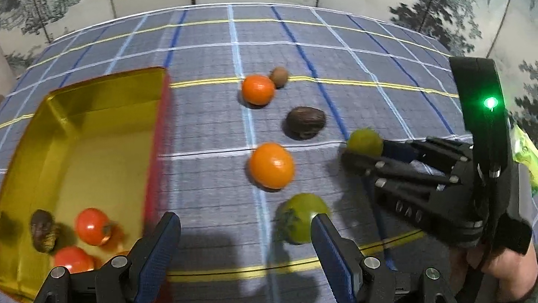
- nearer of the orange fruit at (x=271, y=166) and the dark wrinkled round fruit at (x=304, y=122): The orange fruit.
- the orange fruit at (x=271, y=166) est. width: 0.037 metres.
- the green round fruit at (x=296, y=215) depth: 0.149 metres.
